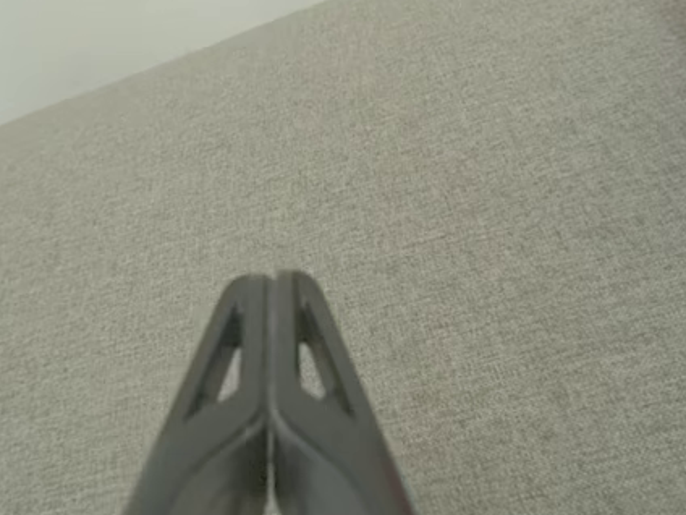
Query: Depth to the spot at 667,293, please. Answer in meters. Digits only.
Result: 0.207
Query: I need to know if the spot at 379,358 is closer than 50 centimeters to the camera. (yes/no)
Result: yes
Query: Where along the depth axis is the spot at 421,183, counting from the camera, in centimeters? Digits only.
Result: 26.8
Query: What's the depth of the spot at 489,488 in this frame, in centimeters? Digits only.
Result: 18.4
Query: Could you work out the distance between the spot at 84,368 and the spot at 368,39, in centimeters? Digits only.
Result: 20.0
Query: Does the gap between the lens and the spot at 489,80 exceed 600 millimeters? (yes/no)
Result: no
